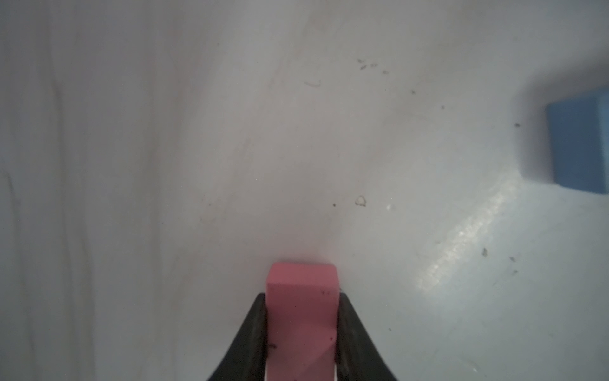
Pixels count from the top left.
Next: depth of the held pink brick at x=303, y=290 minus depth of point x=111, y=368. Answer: -42 mm.
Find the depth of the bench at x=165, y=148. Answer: 96 mm.
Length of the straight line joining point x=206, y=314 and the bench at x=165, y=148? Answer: 79 mm.
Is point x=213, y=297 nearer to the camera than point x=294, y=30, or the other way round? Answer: Point x=294, y=30.
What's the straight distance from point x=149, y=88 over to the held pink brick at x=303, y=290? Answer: 103 mm.
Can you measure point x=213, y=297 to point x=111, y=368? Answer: 85 mm.
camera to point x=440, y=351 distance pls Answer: 95 mm.
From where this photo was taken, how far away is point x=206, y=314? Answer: 108 mm.
